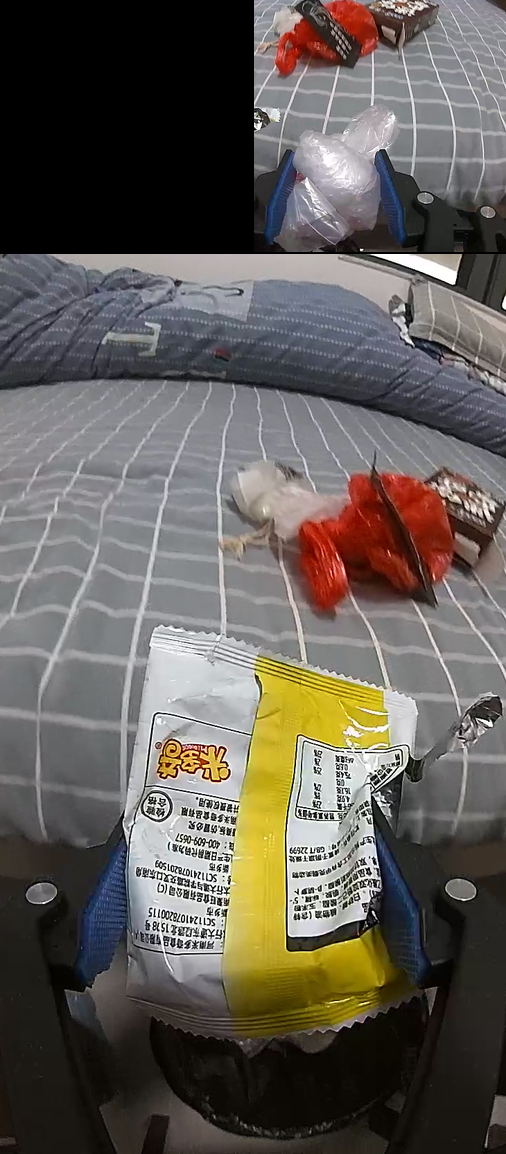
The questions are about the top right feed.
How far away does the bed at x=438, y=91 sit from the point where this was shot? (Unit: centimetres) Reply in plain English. Approximately 28 centimetres.
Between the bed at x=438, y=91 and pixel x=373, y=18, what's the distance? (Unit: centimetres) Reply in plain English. I'd say 16 centimetres.
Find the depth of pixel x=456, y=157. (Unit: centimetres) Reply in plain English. About 24 centimetres from the camera.
